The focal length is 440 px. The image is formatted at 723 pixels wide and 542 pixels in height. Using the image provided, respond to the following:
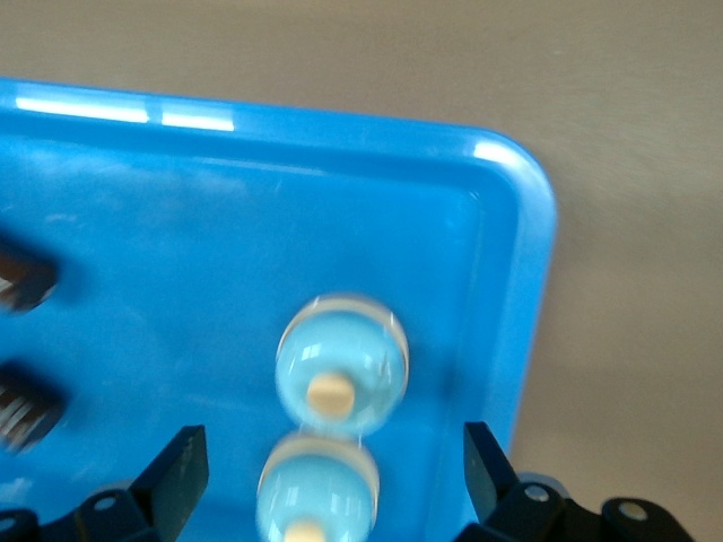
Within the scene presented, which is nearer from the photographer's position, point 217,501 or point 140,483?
point 140,483

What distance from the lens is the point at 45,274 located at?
224 millimetres

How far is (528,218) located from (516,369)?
63mm

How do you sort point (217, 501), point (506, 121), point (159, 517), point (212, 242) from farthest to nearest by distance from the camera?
1. point (217, 501)
2. point (212, 242)
3. point (506, 121)
4. point (159, 517)

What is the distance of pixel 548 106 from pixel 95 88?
18.9 cm

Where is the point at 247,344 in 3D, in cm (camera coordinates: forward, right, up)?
(22.6, -6.0, -3.7)

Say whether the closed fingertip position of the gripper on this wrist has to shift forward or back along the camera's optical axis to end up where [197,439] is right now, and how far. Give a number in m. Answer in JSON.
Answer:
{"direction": "back", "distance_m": 0.024}

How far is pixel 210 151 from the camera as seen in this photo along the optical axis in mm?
199

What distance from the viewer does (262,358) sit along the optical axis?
0.227 meters

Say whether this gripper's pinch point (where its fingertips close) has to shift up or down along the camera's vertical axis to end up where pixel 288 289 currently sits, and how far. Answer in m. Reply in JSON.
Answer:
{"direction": "up", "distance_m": 0.051}

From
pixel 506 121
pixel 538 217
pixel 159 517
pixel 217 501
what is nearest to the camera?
pixel 159 517

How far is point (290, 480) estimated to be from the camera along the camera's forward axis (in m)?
0.210

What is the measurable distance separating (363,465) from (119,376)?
142 mm

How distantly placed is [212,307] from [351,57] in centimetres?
13.8

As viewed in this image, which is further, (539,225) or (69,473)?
(69,473)

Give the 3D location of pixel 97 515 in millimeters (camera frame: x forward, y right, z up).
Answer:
(99, -61, -55)

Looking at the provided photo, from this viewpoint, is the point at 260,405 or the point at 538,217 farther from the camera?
the point at 260,405

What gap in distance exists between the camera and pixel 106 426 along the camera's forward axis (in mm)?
248

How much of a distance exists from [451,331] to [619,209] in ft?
0.306

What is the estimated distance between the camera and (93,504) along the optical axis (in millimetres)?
102

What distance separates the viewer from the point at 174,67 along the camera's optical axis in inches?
7.95

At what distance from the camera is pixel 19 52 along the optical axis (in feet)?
0.685

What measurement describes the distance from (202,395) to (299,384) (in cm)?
8.0

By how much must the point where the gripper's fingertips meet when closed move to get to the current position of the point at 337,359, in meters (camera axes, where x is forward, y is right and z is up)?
(0.022, -0.001, 0.023)

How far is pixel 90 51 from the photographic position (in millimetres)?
205

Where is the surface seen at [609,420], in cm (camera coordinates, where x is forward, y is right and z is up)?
(21.5, 12.2, -7.4)

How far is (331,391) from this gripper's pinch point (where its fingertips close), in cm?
2.2
